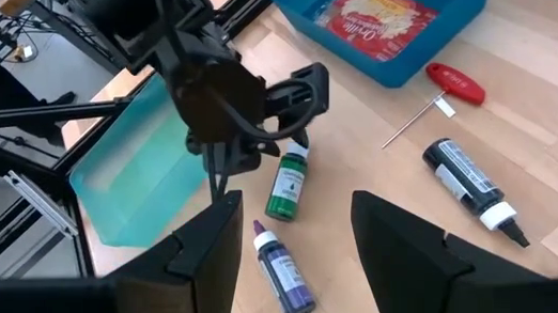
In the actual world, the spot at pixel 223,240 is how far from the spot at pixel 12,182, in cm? Roughly 66.0 cm.
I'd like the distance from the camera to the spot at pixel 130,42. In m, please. It's roughly 0.264 m from the lens.
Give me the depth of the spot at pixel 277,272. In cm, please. 37.8 cm from the camera.
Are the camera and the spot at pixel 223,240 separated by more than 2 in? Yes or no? yes
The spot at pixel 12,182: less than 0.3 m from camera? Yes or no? no
